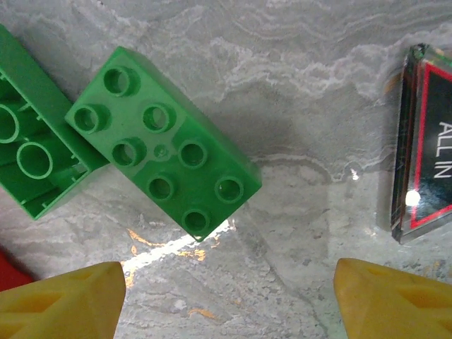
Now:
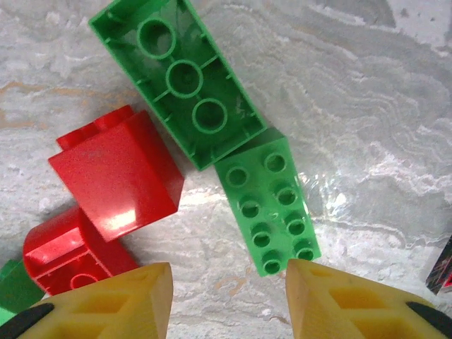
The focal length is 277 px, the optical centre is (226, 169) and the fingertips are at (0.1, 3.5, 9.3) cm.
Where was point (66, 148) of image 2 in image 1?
out of view
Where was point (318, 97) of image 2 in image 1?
[118, 4]
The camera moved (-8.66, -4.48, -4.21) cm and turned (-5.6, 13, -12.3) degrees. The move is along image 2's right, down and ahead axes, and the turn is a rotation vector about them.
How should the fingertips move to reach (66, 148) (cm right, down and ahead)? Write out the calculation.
In image 1: out of view, so can't triangulate
Depth by eye ≈ 9.6 cm
Right of the camera = (x - centre x) · depth / focal length = (66 - 226) · 9.6 / 277 = -5.5 cm
Down from the camera = (y - centre y) · depth / focal length = (148 - 169) · 9.6 / 277 = -0.7 cm
Offset = (right, down, depth) - fingertips = (-5.5, -0.7, 9.6) - (0.1, 3.5, 9.3) = (-5.6, -4.2, 0.3) cm
Between the fingers? no
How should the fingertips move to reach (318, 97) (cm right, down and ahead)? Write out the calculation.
In image 1: (118, 4)
Lens distortion: small
With the camera's turn undone = (118, 4) rotated by (5.6, -13, 12.3) degrees = (76, -89)
Parallax in x = 76 - 318 = -242 px
Pixels from centre = 76 - 226 = -150 px
Depth = (focal length · move right - pixels from centre · move ahead) / parallax = (277 · (-8.66) - (-150) · (-4.21)) / (-242) = (-2398.82 - 631.5) / (-242) = -3030.32 / (-242) = 12.5 cm
Right of the camera = (x - centre x) · depth / focal length = (318 - 226) · 12.5 / 277 = 4.2 cm
Down from the camera = (y - centre y) · depth / focal length = (97 - 169) · 12.5 / 277 = -3.2 cm
Offset = (right, down, depth) - fingertips = (4.2, -3.2, 12.5) - (0.1, 3.5, 9.3) = (4.1, -6.7, 3.2) cm
Between the fingers? no
